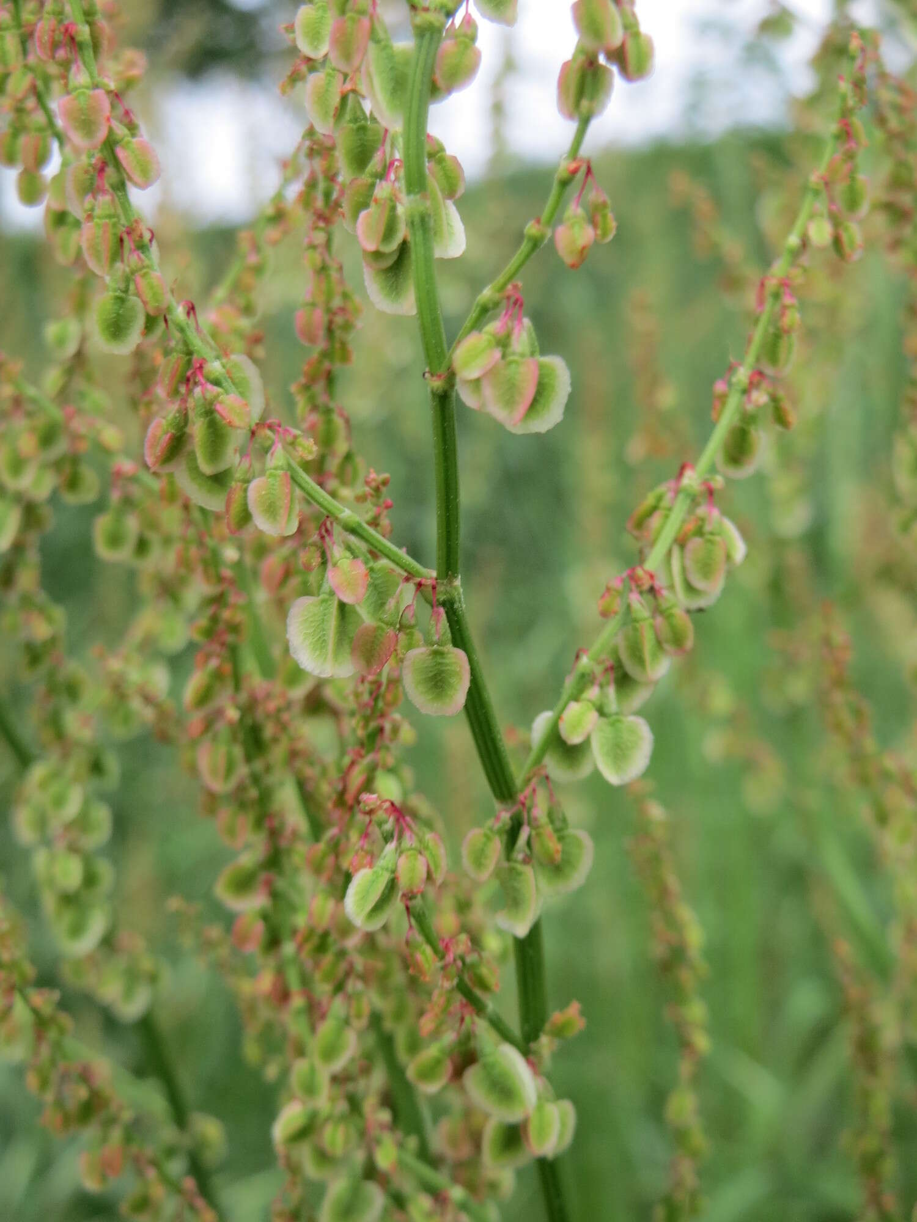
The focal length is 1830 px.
Q1. From where the camera stands, is the green seed pod at x=323, y=634 or the surface at x=280, y=841 closer?
[a] the surface at x=280, y=841 [b] the green seed pod at x=323, y=634
A1. b

Q2. Check: the pink-tinged seed pod at x=100, y=237 nearer than 11 centimetres to camera?
[a] Yes [b] No
A2. a

Q3. Depth reading at the green stem at x=700, y=463?
[a] 4.1 centimetres [b] 15.4 centimetres [c] 9.9 centimetres [d] 6.3 centimetres
A3. c

Q4. Measure the straight-line distance from the green seed pod at x=323, y=634 to the green stem at x=700, y=463.
[a] 2.4 centimetres [b] 4.9 centimetres
A4. a

Q5. What's the distance to the surface at x=419, y=82 from the camera position?
[a] 4.8 centimetres [b] 8.6 centimetres
A5. b

